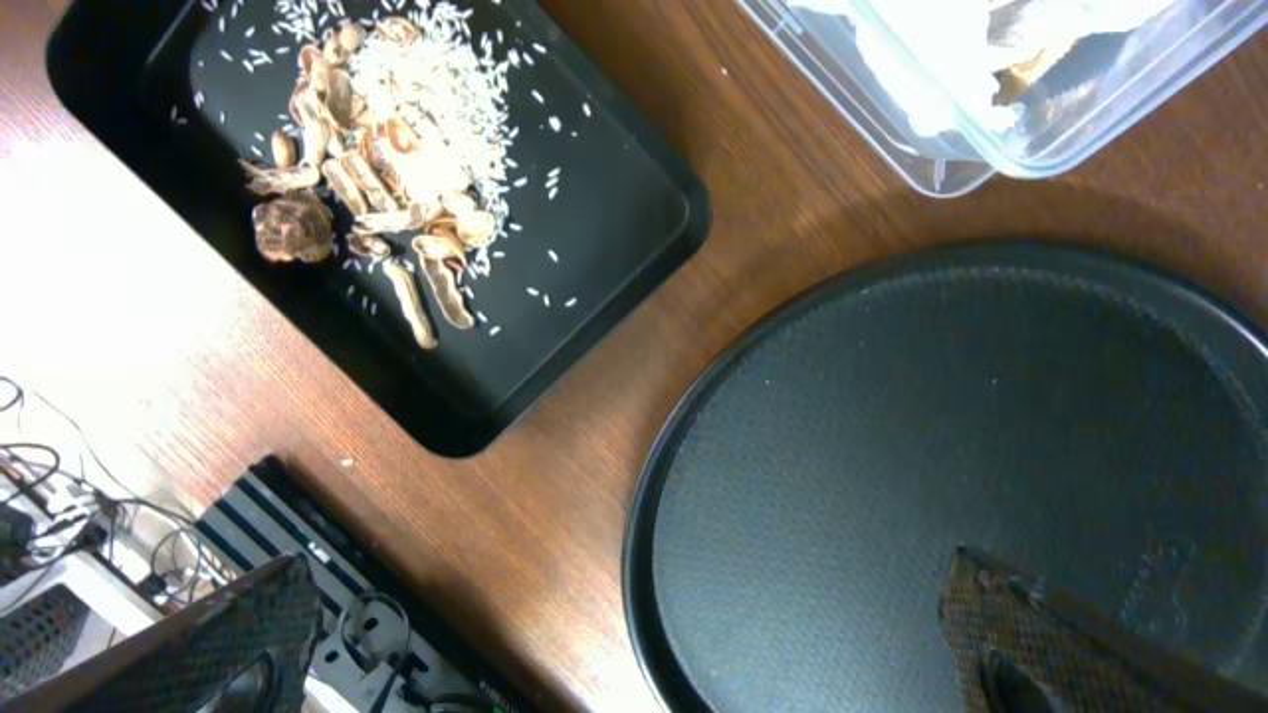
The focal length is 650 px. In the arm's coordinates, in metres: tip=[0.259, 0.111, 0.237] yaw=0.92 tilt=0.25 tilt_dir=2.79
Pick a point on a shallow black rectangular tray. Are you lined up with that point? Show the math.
Shallow black rectangular tray: at (133, 50)
Spot straight below the gripper: (670, 320)
Offset right in the image ≈ -0.269 m
Offset up in the image ≈ 0.131 m
Image right, in the arm's axes = (cos(yaw), sin(yaw)) = (cos(0.92), sin(0.92)) = (0.606, 0.796)
Image up, in the arm's axes = (-sin(yaw), cos(yaw)) = (-0.796, 0.606)
Move = offset right · image right + offset up · image up = -0.269 · (0.606, 0.796) + 0.131 · (-0.796, 0.606) = (-0.267, -0.135) m
Target = tip + move = (0.259, 0.111) + (-0.267, -0.135) = (-0.008, -0.024) m
Distance to move = √((-0.267)² + (-0.135)²) = 0.299 m
Lined up (within 0.02 m)? 0.299 ≥ 0.02, so no
